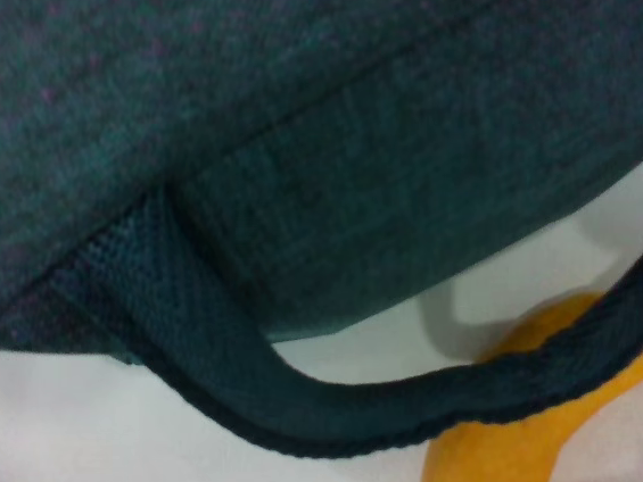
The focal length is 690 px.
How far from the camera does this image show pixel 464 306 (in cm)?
25.2

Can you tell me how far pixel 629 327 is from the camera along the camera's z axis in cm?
16.3

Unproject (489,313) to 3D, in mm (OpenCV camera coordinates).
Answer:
(62, 27, 253)

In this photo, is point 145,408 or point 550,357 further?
point 145,408

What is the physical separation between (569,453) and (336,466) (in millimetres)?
93

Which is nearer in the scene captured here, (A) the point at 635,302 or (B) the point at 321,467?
(A) the point at 635,302

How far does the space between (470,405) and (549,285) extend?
10.6cm

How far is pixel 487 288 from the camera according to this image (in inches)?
9.93

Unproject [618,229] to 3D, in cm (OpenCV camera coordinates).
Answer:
(10.8, -0.4, 25.5)

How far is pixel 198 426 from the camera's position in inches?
9.79

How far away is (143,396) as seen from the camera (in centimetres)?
24.6

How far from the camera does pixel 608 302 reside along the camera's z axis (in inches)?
6.54

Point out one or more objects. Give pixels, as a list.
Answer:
- banana (491, 462)

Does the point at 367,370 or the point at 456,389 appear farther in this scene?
the point at 367,370

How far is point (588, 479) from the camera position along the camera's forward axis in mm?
273

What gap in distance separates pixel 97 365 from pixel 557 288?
16.8 centimetres

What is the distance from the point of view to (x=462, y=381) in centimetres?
16.4
